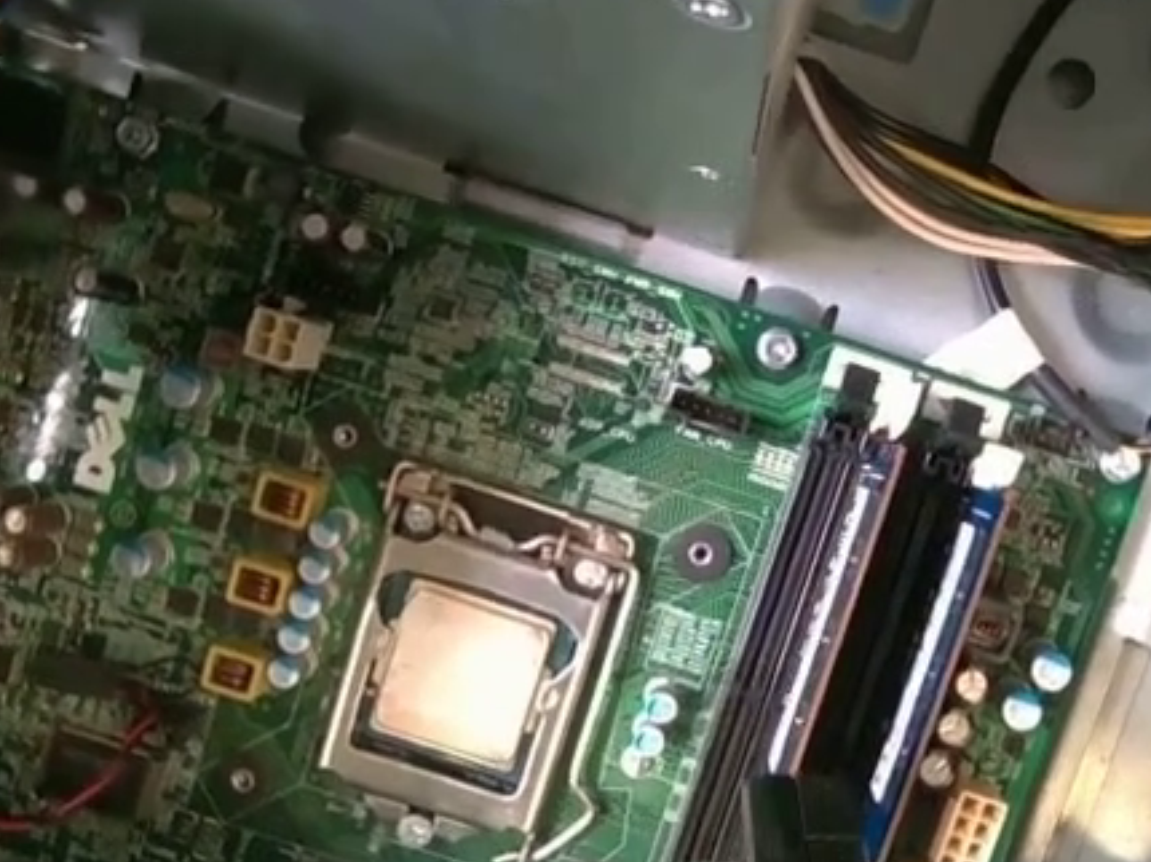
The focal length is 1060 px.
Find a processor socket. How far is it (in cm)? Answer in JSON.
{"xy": [491, 627], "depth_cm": 21.0}
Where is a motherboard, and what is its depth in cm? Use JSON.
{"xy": [421, 547], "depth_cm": 21.0}
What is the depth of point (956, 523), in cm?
19.6
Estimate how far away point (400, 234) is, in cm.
20.8
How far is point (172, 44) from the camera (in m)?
0.181
